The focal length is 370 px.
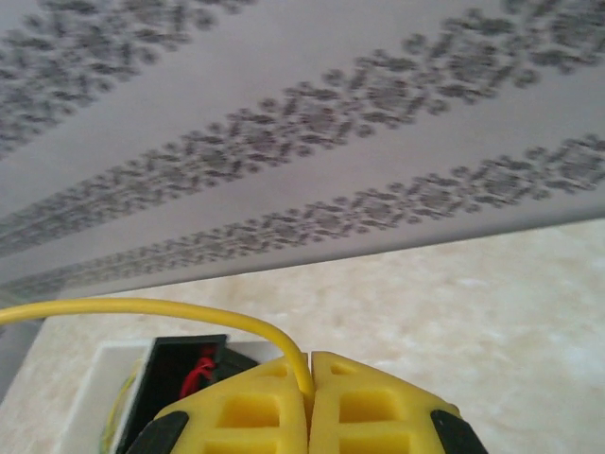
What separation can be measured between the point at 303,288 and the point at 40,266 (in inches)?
20.43

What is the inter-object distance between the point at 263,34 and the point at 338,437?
0.259 metres

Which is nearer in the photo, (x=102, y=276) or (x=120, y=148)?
(x=120, y=148)

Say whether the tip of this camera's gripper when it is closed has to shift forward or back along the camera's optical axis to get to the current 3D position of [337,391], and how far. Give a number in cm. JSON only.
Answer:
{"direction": "back", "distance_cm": 2.2}

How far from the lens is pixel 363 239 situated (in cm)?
44.5

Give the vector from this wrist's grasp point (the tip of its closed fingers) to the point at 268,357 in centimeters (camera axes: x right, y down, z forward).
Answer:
(-4.2, 12.1, 36.3)

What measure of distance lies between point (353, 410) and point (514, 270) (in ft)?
1.139

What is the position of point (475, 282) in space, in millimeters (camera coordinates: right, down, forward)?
(173, 52, 373)

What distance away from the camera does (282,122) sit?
316 millimetres

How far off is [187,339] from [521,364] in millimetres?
342

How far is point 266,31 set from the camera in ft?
0.825

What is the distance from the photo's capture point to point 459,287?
37.8 cm

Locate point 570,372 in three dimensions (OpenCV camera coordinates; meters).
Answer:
(0.215, 0.113, 0.295)

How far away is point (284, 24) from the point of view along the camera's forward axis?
0.805 feet

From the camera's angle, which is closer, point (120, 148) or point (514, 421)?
point (514, 421)

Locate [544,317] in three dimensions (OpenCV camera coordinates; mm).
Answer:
(213, 76, 325)

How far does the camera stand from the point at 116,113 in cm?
33.4

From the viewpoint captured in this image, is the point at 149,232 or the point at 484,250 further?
the point at 149,232

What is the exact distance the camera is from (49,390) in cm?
66.6

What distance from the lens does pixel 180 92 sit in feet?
1.000

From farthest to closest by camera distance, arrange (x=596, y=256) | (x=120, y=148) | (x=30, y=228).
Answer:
(x=30, y=228)
(x=120, y=148)
(x=596, y=256)

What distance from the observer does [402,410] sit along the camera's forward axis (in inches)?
2.54

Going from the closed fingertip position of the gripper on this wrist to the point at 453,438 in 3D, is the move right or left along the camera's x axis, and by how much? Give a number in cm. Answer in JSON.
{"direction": "right", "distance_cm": 2.2}

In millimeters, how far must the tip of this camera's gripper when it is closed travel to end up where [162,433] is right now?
42

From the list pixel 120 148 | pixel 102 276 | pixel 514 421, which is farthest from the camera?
pixel 102 276

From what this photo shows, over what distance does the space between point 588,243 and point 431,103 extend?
205 mm

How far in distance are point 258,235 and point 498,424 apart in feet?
1.040
